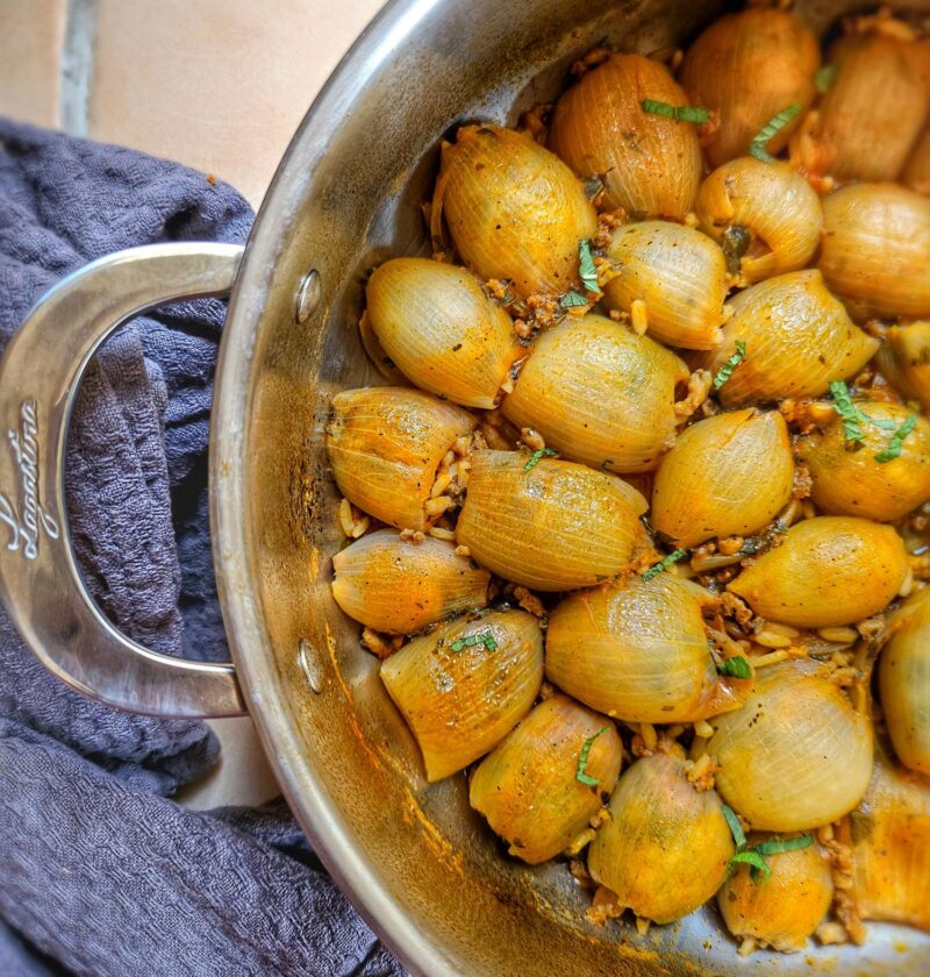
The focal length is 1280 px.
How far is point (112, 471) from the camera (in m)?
0.297
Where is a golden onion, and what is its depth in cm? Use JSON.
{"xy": [636, 653], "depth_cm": 26.7}
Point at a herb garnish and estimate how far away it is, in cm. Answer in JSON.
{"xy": [675, 111], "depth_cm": 27.7}
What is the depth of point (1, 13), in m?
0.352
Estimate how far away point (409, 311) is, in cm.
26.6
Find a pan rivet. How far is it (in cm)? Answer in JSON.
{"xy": [310, 665], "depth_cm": 26.3}
